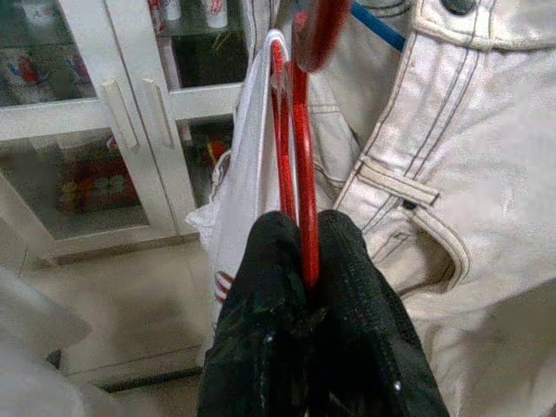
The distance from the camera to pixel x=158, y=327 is 847 mm.
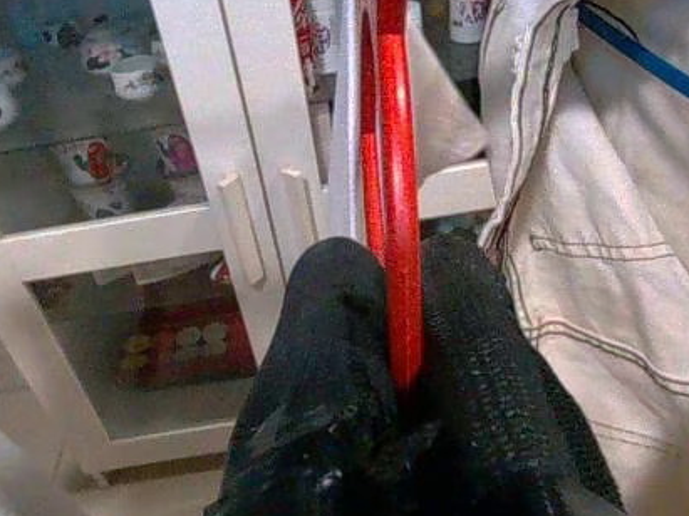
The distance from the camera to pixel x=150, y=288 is 848 mm.
